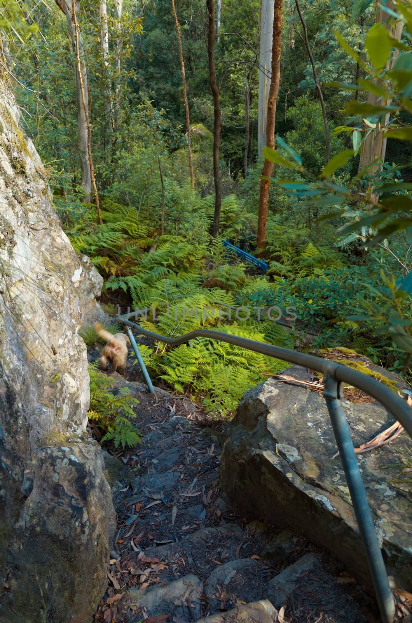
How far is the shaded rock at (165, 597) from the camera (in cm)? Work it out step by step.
Endpoints: (131, 601), (202, 582)
Actual size ~ 32.5 cm
Size in pixels = sqrt((202 - 131)**2 + (601 - 582)**2) = 73 px
Focal length ~ 420 px
Depth = focal length * actual size / size in pixels = 420 * 32.5 / 73 = 187.0 cm
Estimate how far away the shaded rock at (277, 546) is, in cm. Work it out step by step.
Endpoints: (266, 558), (292, 532)
Actual size ~ 17.3 cm
Size in pixels = sqrt((292 - 266)**2 + (558 - 532)**2) = 37 px
Depth = focal length * actual size / size in pixels = 420 * 17.3 / 37 = 196.4 cm
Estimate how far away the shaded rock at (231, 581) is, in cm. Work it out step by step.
Endpoints: (204, 592), (261, 575)
Actual size ~ 26.9 cm
Size in pixels = sqrt((261 - 204)**2 + (592 - 575)**2) = 59 px
Depth = focal length * actual size / size in pixels = 420 * 26.9 / 59 = 191.5 cm
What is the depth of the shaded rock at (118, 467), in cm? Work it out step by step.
Endpoints: (111, 455), (111, 488)
Actual size ~ 24.8 cm
Size in pixels = 488 - 455 = 33 px
Depth = focal length * actual size / size in pixels = 420 * 24.8 / 33 = 315.6 cm
